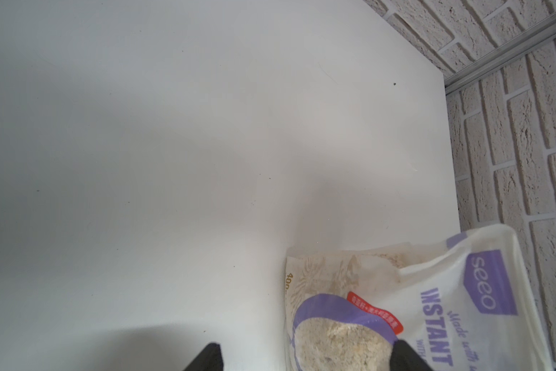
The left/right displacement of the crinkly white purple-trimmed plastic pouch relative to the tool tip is 8.5 centimeters right.
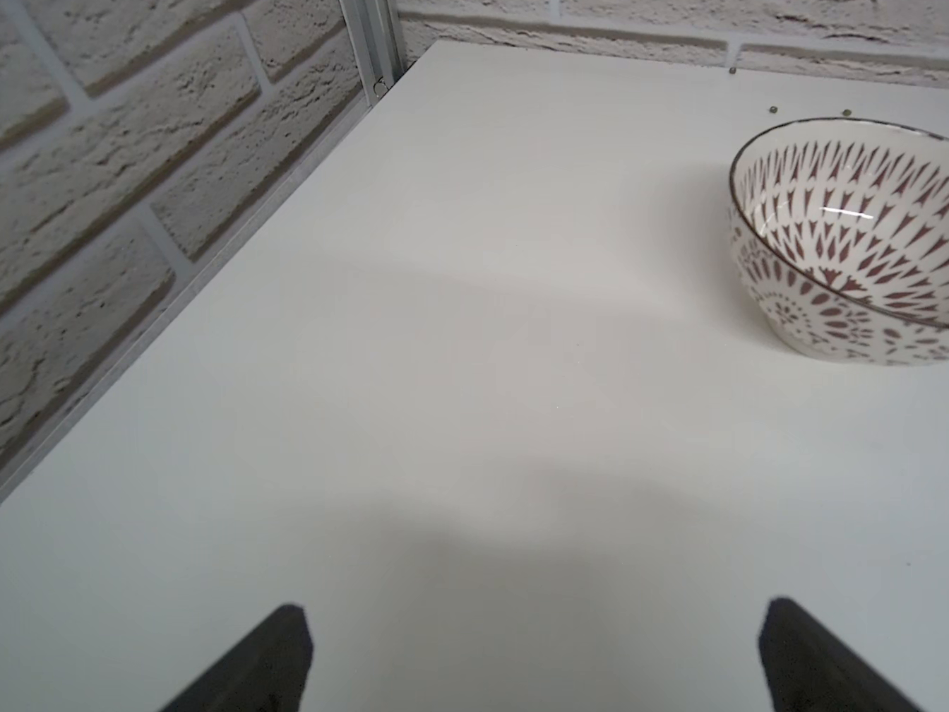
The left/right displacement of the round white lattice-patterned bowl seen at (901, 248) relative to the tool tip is 16.2 centimeters right.
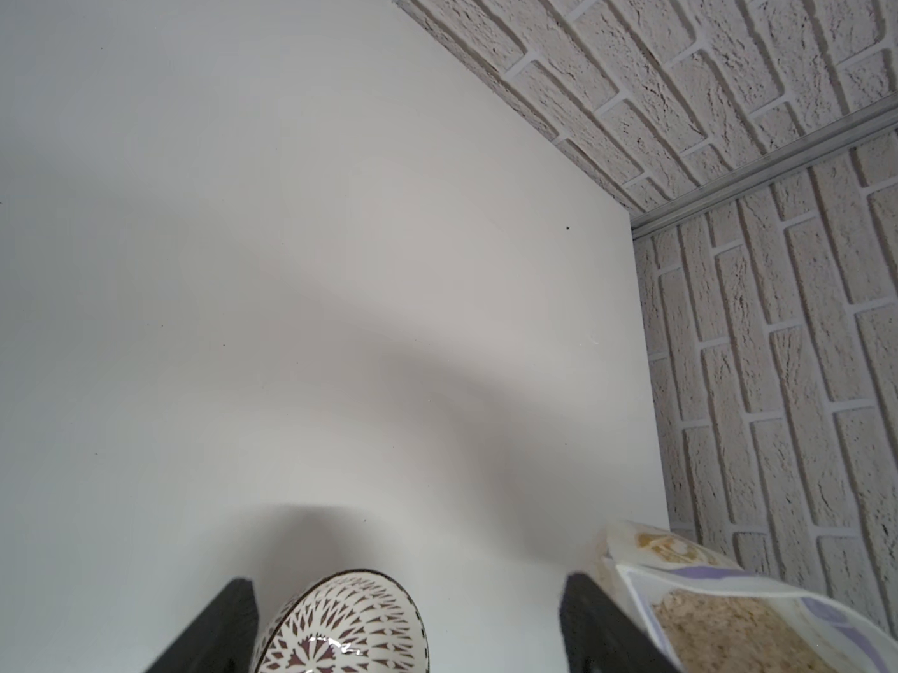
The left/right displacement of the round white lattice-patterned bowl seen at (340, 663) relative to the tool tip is 4.6 centimeters left.
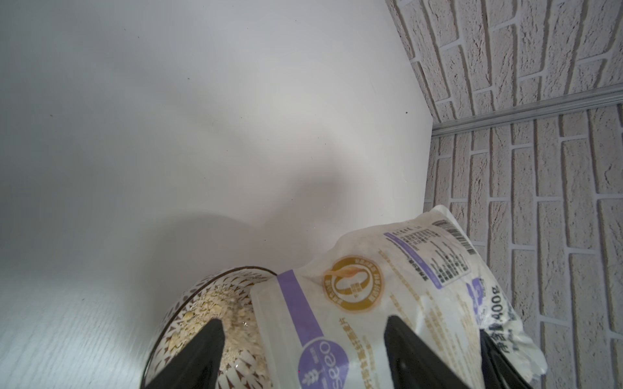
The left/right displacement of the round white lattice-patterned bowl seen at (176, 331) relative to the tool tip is 7.6 centimeters left.
